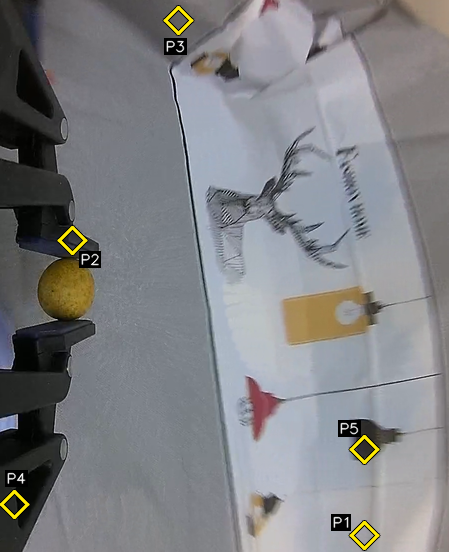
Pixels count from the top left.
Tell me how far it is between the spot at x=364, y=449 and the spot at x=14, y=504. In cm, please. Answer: 47.3 cm
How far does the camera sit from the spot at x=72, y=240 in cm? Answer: 10.4 cm
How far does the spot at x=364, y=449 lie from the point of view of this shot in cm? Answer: 42.9 cm
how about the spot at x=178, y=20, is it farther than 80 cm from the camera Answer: No
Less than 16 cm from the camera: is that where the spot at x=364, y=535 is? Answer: No
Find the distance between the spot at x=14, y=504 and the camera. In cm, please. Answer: 5.5 cm
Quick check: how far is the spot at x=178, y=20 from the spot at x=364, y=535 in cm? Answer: 70.5 cm
